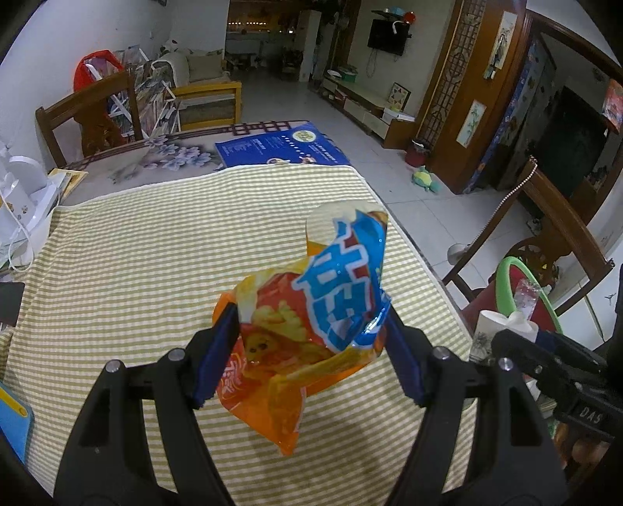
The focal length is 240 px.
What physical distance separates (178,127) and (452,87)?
2460mm

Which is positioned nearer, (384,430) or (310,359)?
(310,359)

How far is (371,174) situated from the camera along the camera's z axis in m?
1.95

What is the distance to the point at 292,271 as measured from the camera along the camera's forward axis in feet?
0.33

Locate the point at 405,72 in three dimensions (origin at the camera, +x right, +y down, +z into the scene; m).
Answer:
(1.135, -2.035, 2.131)

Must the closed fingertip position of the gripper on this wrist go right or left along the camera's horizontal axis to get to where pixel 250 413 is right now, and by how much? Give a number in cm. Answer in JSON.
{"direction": "left", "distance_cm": 3.1}

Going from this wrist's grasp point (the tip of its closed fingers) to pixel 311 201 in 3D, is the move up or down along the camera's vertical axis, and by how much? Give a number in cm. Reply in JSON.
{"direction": "up", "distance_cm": 10.5}

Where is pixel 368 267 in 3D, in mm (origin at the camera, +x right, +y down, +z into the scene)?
(23, 10, 93)

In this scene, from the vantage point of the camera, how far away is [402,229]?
389mm

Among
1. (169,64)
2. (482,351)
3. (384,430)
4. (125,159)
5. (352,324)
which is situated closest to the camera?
(352,324)

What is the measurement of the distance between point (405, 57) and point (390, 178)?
1.71 m

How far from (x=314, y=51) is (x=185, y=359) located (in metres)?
5.23

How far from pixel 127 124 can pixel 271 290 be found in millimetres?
1071

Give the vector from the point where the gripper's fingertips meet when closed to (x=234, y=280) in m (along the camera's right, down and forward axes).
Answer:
(-0.092, 0.010, 0.150)

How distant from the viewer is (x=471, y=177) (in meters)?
1.98

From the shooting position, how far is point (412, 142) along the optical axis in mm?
2109

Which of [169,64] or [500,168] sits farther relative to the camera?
[500,168]

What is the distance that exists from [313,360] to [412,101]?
2.96 meters

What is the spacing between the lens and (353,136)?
2.45m

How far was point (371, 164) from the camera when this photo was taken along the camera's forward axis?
6.774 ft

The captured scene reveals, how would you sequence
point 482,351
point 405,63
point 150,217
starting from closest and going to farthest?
1. point 482,351
2. point 150,217
3. point 405,63

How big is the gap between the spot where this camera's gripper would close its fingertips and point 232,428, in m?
0.17

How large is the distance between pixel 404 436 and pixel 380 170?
6.944 ft

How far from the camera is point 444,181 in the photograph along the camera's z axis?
2.14 metres

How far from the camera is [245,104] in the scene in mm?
2660

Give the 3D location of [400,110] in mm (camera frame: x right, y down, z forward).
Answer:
(1068, -1586, 2383)
